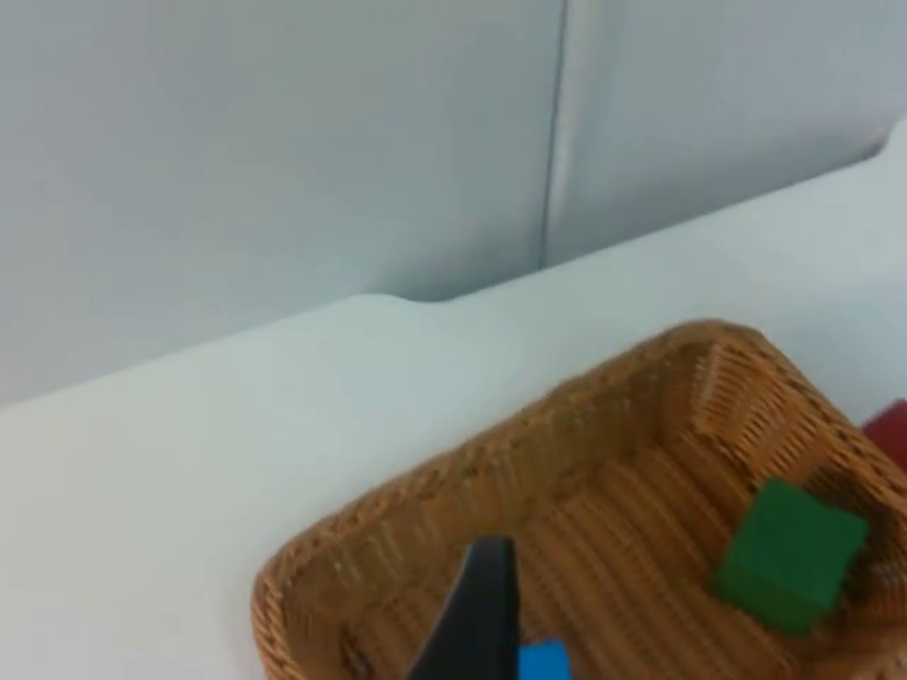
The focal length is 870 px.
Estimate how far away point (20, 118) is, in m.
0.382
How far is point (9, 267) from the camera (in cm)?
44.2
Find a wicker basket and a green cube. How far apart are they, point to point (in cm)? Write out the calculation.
Wicker basket: at (621, 480), depth ≈ 47.3 cm
Green cube: at (795, 544), depth ≈ 39.7 cm
Offset across the image ≈ 6.6 cm
Depth offset = 47.3 − 39.7 = 7.6 cm
Total distance = √(offset across the image² + depth offset²) = √(6.6² + 7.6²) = 10.1 cm
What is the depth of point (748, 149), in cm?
61.4
